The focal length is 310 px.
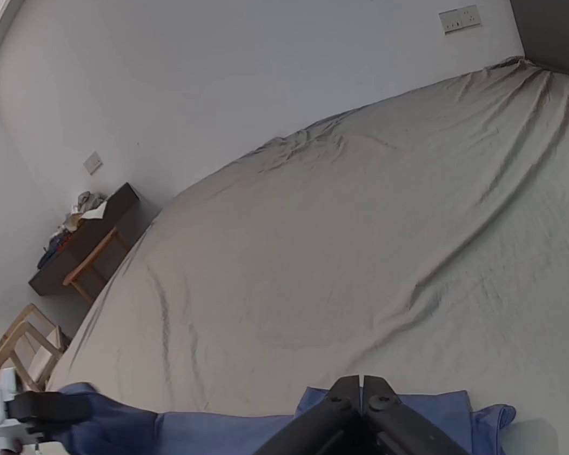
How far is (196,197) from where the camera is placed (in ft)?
4.749

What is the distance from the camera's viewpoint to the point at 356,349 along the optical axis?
35.0cm

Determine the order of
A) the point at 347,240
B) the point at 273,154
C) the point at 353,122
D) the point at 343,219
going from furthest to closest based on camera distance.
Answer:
the point at 273,154 > the point at 353,122 > the point at 343,219 > the point at 347,240

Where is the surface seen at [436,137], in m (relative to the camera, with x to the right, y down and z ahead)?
(0.376, -0.239, 0.697)

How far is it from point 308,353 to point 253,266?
29.0cm

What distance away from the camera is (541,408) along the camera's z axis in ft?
0.563

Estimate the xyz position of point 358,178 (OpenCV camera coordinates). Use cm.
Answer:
(17.6, -12.0, 72.3)

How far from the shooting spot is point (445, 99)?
910 millimetres

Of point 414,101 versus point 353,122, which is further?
point 353,122

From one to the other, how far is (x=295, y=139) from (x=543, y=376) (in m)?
1.289

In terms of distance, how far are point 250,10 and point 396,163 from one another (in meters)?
1.049

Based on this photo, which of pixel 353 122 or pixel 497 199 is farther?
pixel 353 122

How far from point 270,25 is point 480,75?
0.924 m

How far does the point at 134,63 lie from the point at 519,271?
1831 mm

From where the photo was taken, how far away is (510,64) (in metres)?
0.949

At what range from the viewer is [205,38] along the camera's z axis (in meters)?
1.284

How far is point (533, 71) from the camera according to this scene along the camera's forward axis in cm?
78.2

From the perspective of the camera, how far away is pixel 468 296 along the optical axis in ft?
1.033

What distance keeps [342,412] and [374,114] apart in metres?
1.194

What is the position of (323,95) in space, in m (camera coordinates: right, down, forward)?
(0.156, -0.608, 1.332)

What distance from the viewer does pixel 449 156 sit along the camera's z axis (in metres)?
0.591

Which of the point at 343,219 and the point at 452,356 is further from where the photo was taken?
the point at 343,219

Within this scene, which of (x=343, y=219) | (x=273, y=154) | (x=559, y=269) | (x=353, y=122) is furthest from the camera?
(x=273, y=154)
